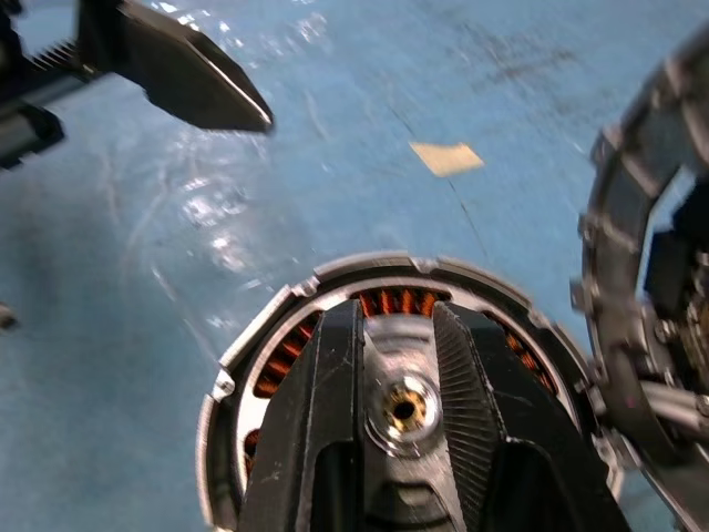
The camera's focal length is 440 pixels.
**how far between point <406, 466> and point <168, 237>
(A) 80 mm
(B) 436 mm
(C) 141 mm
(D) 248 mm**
C

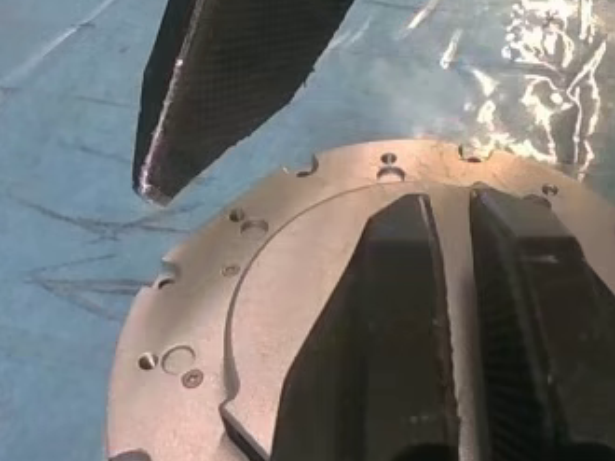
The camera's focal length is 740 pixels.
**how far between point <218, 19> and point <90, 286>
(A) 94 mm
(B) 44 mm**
A

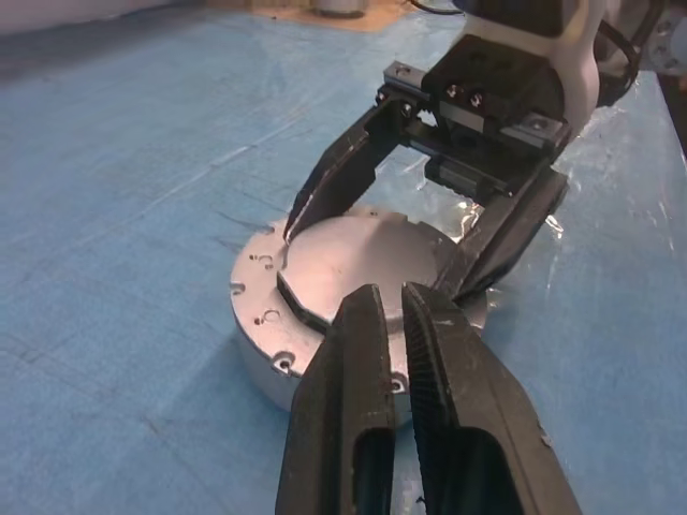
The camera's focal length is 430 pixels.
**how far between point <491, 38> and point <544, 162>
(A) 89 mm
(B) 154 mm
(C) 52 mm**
C

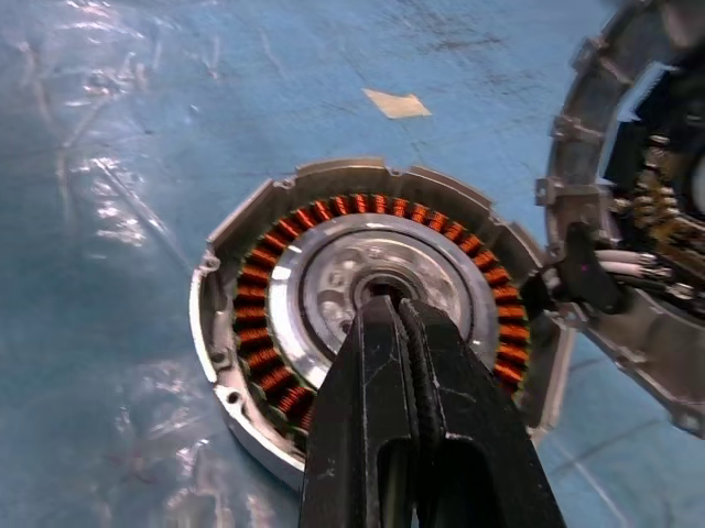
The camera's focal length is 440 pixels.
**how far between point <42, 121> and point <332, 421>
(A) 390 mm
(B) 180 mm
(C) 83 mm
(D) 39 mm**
B

